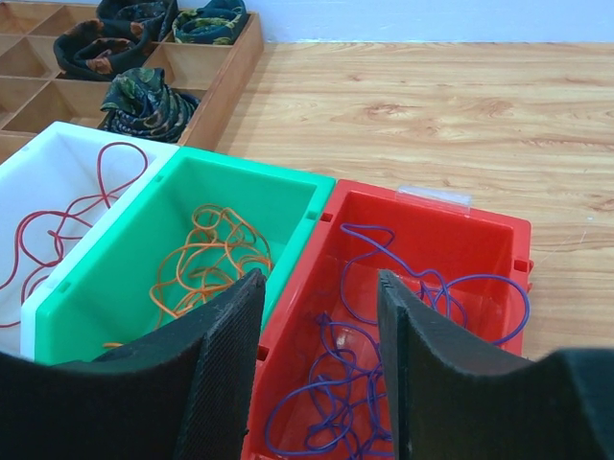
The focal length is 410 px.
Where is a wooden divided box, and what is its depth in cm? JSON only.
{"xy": [4, 93], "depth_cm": 43.5}
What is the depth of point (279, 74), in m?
0.503
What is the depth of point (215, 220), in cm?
30.9
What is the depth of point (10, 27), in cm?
52.8
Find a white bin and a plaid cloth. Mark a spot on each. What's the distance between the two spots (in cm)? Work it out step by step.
White bin: pixel (46, 176), depth ≈ 32.1 cm
Plaid cloth: pixel (193, 29), depth ≈ 49.4 cm
Difference in the image plane ≈ 20.7 cm
Depth difference = 49.4 - 32.1 = 17.3 cm
Total distance = √(difference in the image plane² + depth difference²) = √(20.7² + 17.3²) = 27.0 cm
